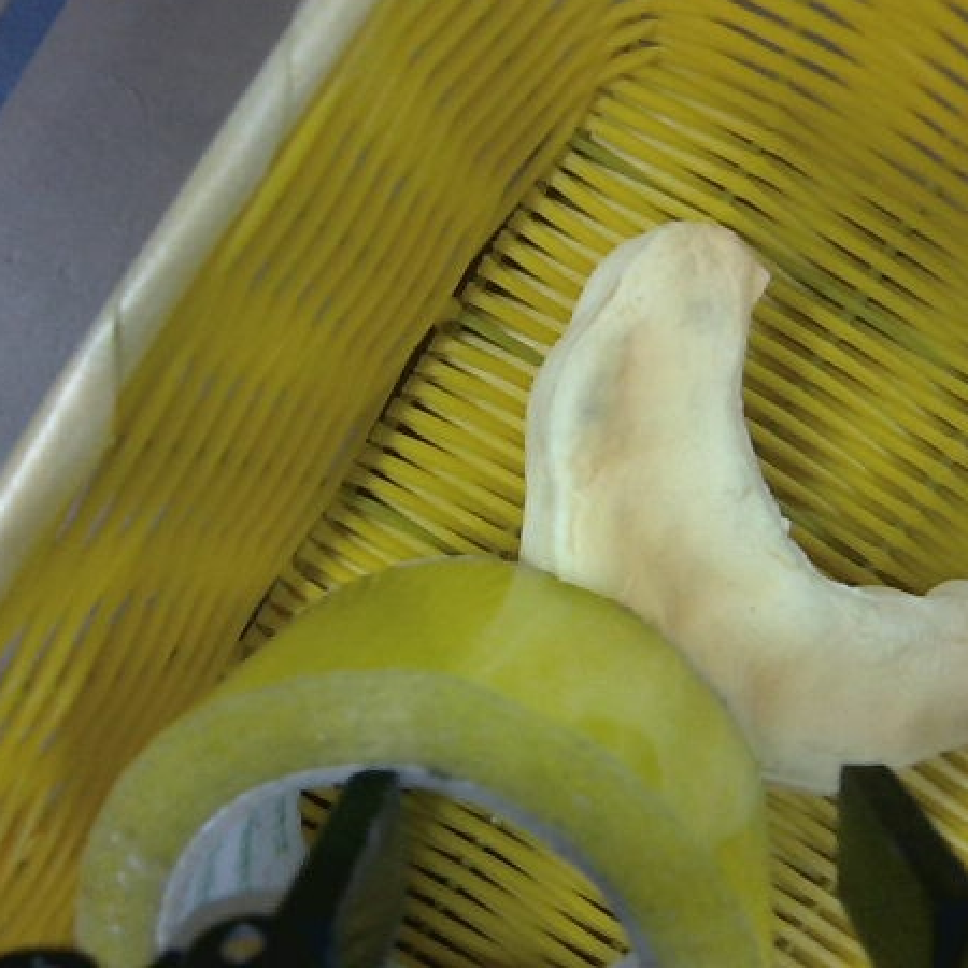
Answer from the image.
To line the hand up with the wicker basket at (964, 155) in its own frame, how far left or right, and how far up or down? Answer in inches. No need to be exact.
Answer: Right by 3 inches / up by 4 inches
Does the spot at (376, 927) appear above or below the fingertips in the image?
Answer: Below
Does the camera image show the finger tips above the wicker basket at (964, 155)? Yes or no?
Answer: No
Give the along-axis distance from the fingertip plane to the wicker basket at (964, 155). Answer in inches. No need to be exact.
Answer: 2 inches
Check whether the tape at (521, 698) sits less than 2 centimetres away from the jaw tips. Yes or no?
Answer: No
